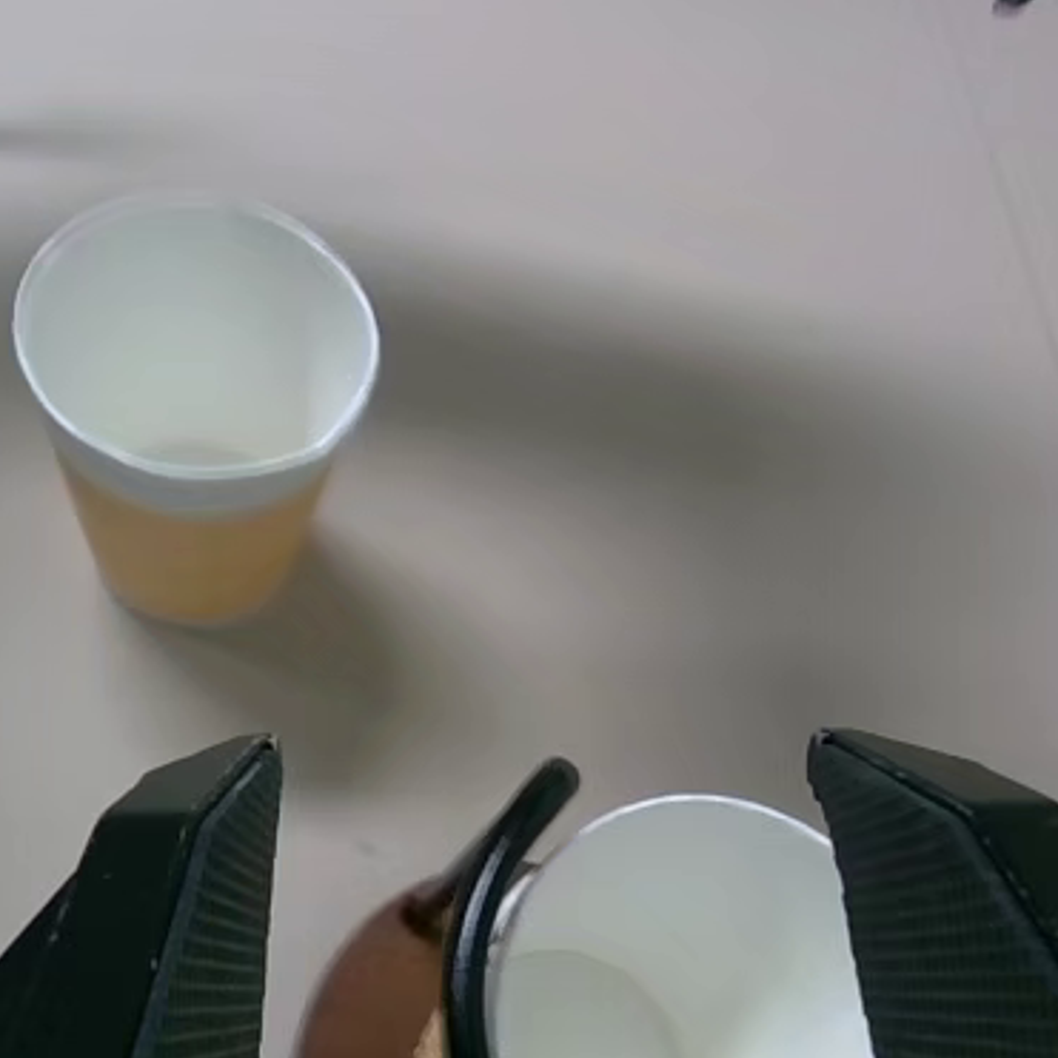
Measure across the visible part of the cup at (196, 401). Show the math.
Real size ≈ 7.2 cm
Edge pixels: (59, 453), (377, 335)
Size in the image = √((377 - 59)² + (453 - 335)²) = 339 px
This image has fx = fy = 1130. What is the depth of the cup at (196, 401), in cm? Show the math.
Distance = focal length · real size / size in the image = 1130 · 7.2 / 339 = 24.0 cm
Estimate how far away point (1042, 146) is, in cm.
47.1
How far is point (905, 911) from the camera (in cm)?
8.6
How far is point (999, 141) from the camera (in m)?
0.47
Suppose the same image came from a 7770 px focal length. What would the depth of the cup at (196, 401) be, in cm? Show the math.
Distance = focal length · real size / size in the image = 7770 · 7.2 / 339 = 165.0 cm
